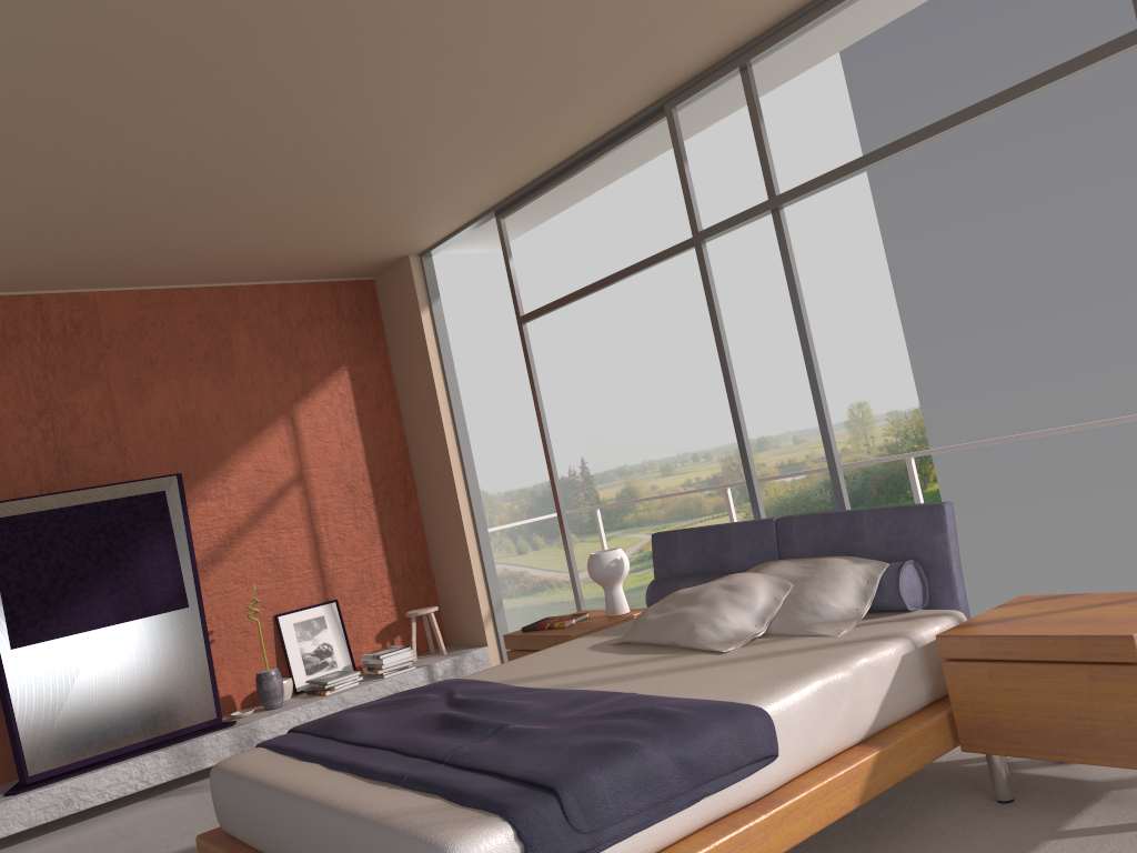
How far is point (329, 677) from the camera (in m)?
6.543
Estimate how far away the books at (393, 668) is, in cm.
675.7
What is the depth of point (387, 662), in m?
6.762
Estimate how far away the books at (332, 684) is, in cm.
655.7
